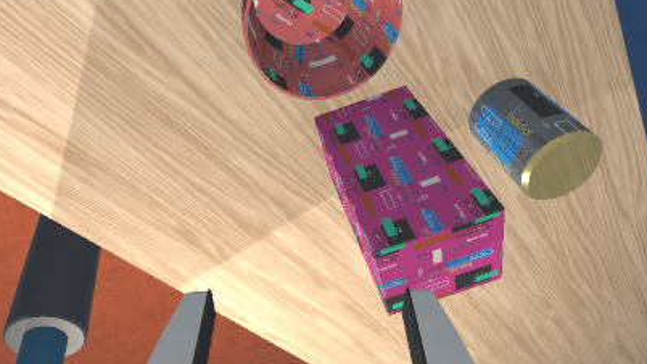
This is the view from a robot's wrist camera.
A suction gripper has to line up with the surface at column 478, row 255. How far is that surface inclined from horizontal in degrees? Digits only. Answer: 0
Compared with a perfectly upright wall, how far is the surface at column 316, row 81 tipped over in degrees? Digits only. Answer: 6
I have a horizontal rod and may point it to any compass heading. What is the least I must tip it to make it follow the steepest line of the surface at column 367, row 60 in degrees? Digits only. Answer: 86
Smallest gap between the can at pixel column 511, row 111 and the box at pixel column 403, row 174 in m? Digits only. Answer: 0.060
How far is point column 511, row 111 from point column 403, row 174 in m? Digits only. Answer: 0.150
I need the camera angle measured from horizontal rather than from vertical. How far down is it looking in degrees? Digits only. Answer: 50
